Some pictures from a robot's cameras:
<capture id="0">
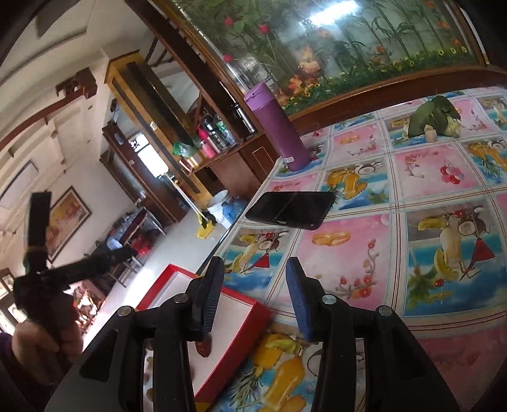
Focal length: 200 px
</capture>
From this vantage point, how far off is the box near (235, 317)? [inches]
8.1 inches.

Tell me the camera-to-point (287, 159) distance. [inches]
17.5 inches.

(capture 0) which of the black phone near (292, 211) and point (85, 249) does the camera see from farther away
Point (85, 249).

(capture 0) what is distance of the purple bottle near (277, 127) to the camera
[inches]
15.9 inches.

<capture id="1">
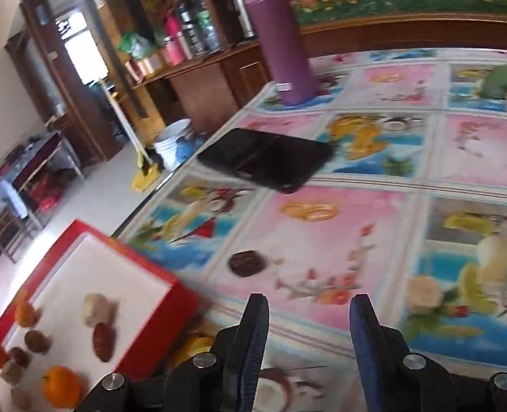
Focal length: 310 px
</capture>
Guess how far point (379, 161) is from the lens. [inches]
10.8 inches.

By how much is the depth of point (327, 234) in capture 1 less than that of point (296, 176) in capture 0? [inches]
7.8 inches.

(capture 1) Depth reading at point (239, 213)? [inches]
11.8 inches.

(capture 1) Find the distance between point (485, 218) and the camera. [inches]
7.0 inches.

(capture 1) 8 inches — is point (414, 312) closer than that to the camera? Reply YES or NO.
YES.

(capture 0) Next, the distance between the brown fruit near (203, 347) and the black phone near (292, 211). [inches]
9.5 inches.

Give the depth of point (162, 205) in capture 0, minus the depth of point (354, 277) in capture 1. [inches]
133.1 inches.

